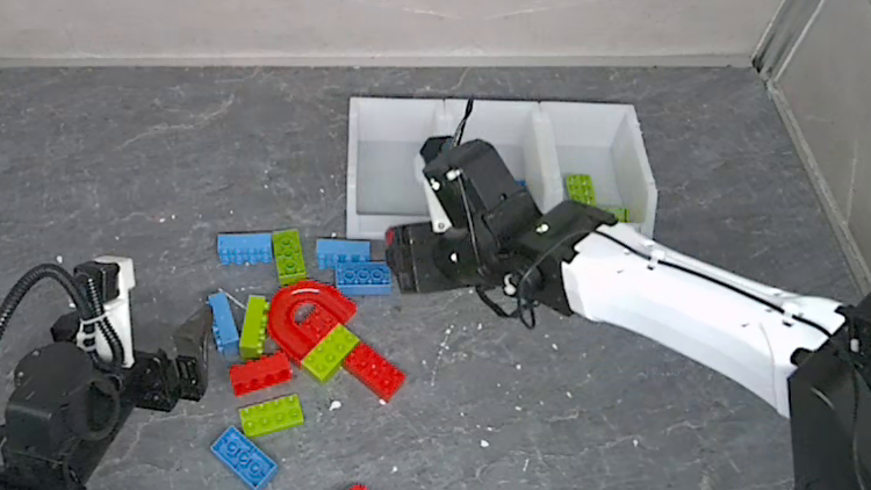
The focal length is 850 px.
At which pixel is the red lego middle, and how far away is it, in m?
(382, 376), 0.915 m
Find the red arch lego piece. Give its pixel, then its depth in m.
(301, 316), 0.973 m
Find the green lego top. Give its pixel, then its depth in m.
(288, 245), 1.017 m
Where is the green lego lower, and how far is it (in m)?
(290, 408), 0.899 m
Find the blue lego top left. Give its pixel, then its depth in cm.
(237, 247), 100.6 cm
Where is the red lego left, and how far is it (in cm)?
(267, 369), 91.9 cm
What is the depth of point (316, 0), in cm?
118.1
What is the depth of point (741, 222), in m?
1.069
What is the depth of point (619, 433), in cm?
89.2
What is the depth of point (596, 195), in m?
1.085
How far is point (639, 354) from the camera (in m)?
0.951
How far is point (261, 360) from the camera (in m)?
0.921
